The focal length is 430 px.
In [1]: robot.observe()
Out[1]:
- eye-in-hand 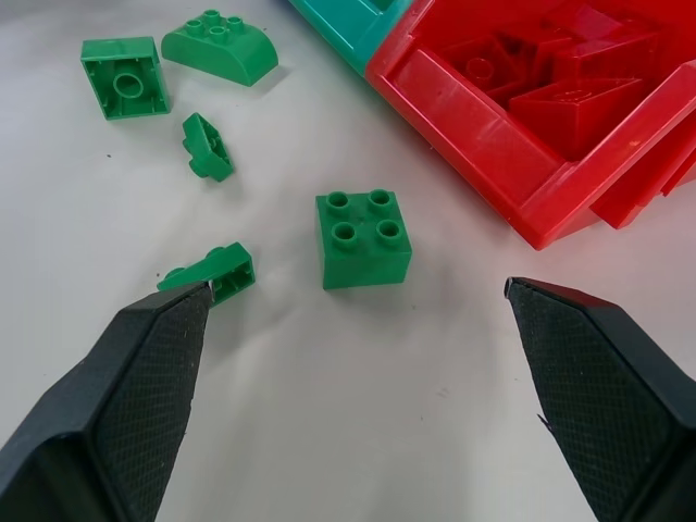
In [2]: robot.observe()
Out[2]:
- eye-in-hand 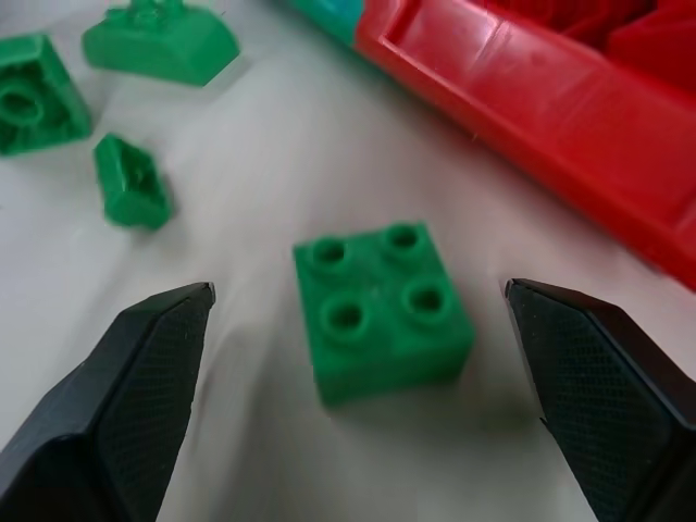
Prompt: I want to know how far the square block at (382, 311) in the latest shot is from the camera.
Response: 8.5 centimetres

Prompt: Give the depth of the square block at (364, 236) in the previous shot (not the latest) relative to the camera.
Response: 15.3 centimetres

